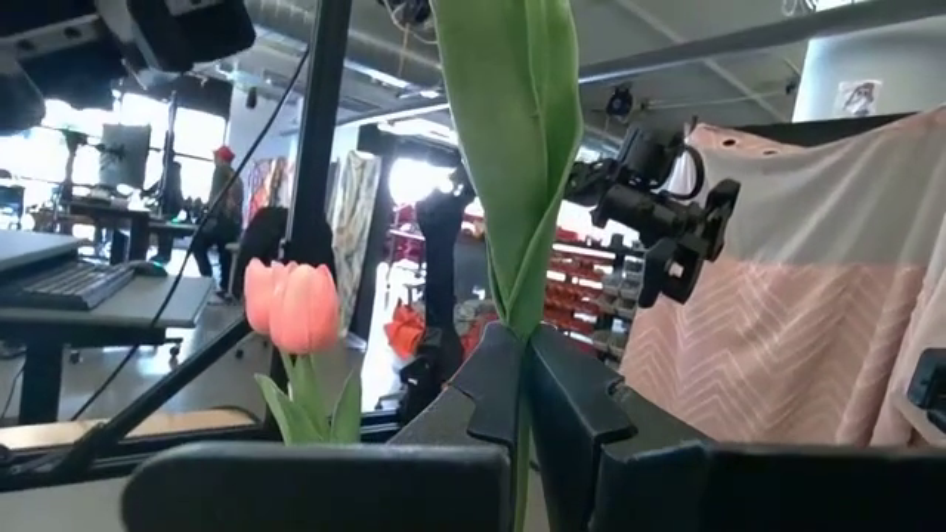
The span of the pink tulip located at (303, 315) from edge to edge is 3.4 cm.
